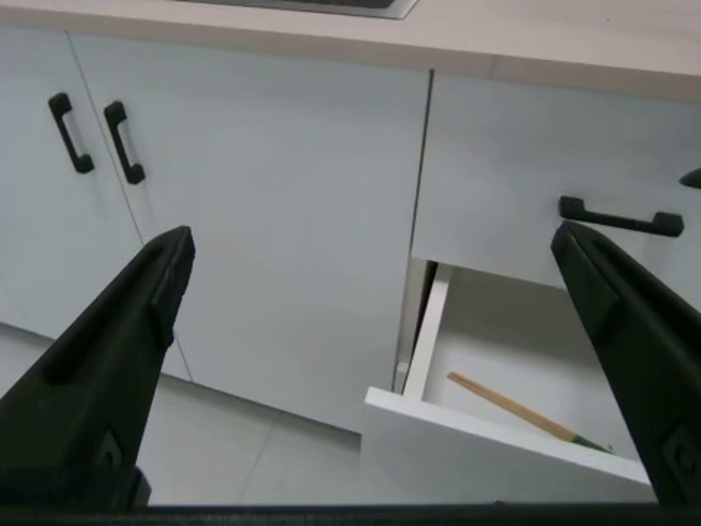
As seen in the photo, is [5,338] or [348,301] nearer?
[348,301]

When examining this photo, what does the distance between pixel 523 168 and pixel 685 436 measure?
1.294ft

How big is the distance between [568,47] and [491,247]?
0.200 meters

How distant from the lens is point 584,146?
0.417 metres

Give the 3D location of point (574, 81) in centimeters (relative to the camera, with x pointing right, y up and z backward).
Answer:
(17.1, 13.9, -36.9)

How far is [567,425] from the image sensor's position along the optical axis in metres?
0.591

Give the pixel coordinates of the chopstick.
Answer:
(529, 414)

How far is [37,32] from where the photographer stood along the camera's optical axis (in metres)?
0.498

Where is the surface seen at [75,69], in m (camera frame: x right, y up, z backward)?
(-0.299, 0.210, -0.513)

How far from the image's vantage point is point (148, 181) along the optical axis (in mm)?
587

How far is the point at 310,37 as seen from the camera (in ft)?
1.343

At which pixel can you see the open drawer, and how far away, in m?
(491, 439), 0.396 m

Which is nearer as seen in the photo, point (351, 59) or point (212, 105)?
point (351, 59)

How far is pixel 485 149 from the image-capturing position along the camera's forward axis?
1.454 ft

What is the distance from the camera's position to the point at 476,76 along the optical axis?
403 mm

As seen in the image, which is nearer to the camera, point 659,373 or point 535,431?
point 659,373

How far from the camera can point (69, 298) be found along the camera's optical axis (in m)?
0.812

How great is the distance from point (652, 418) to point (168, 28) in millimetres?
482

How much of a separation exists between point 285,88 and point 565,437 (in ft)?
1.675
